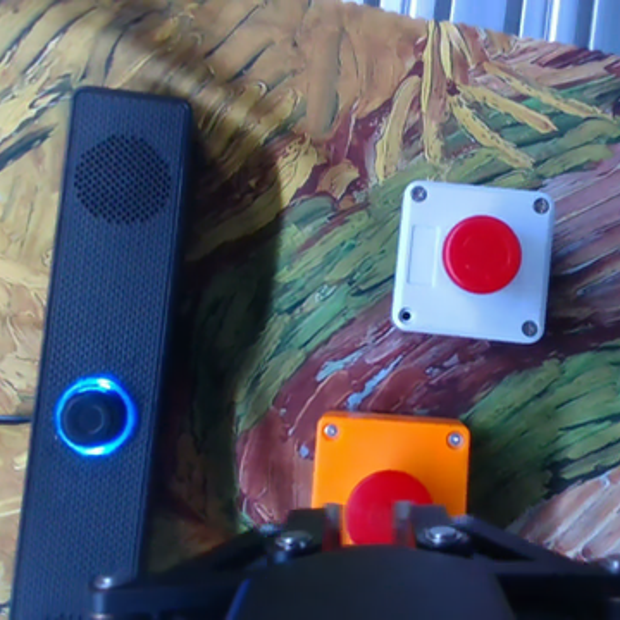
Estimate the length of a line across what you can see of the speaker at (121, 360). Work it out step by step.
Physical size ≈ 5.7 cm
Opposite edges: (43, 351), (164, 366)
Apparent size = sqrt((164 - 43)^2 + (366 - 351)^2) = 122 px
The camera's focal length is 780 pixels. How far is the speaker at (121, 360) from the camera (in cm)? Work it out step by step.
Distance from the camera = focal length * physical size / apparent size = 780 * 5.7 / 122 = 36.4 cm
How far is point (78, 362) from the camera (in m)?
0.37
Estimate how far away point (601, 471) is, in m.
0.42
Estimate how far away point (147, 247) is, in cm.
37.5
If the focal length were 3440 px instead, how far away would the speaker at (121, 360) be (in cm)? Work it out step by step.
Distance from the camera = focal length * physical size / apparent size = 3440 * 5.7 / 122 = 160.7 cm
